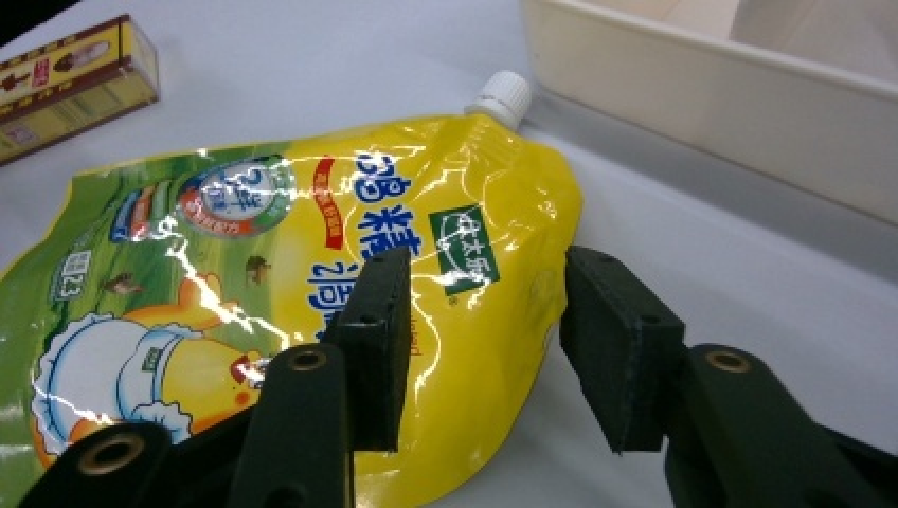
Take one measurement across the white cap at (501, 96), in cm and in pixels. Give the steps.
Physical size ≈ 1.9 cm
Endpoints: (483, 89), (529, 107)
Size in pixels = √((529 - 483)² + (107 - 89)²) = 49 px
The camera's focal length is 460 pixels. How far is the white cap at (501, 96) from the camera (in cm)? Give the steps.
Distance = focal length × physical size / size in pixels = 460 × 1.9 / 49 = 17.8 cm
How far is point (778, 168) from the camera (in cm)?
14.8
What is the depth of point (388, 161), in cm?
18.1
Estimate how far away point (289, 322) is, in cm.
15.3
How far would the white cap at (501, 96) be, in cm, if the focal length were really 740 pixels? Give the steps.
Distance = focal length × physical size / size in pixels = 740 × 1.9 / 49 = 28.7 cm
